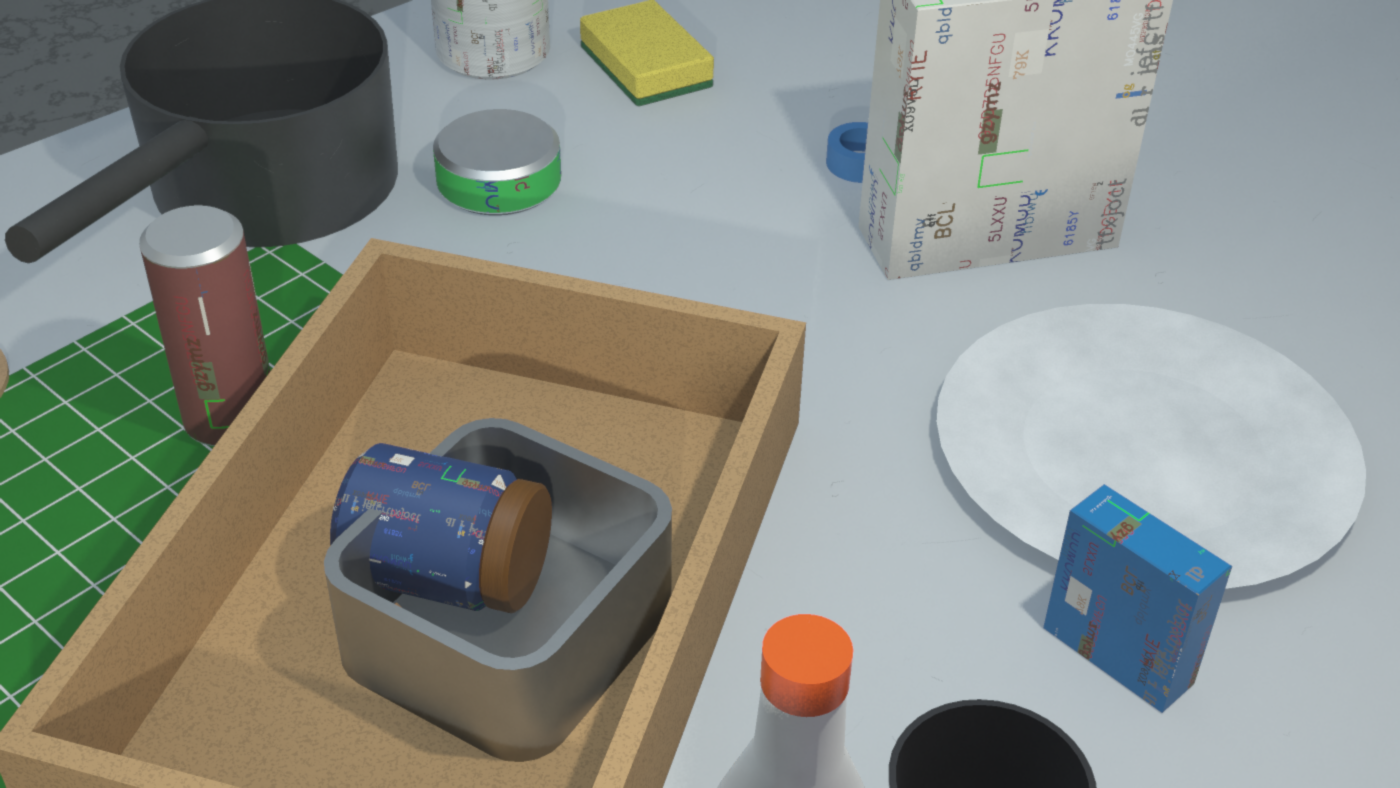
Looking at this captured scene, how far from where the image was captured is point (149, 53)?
44.73 inches

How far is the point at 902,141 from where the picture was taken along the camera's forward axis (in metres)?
1.03

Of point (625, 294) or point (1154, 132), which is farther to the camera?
point (1154, 132)

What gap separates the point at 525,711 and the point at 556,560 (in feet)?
0.43

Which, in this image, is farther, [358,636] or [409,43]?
[409,43]

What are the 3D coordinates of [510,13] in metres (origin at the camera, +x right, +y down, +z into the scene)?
(-0.137, -0.275, 1.234)

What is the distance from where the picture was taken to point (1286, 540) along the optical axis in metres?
0.91

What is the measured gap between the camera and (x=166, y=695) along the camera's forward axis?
0.83 metres

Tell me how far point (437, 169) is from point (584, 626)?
0.46 meters

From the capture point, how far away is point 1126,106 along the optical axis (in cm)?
105.0

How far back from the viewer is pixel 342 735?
812 mm

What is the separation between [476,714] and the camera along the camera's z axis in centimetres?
79.0

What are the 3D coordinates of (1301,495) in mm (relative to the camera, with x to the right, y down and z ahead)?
(330, 56, 937)

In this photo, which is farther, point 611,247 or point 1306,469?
point 611,247

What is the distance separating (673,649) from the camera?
76.2 centimetres

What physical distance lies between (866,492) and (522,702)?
259 mm

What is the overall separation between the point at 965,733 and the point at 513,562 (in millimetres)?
237

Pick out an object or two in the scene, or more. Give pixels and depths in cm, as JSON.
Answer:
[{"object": "can", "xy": [205, 315], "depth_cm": 89.9}, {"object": "box", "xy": [1135, 596], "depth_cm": 81.0}]
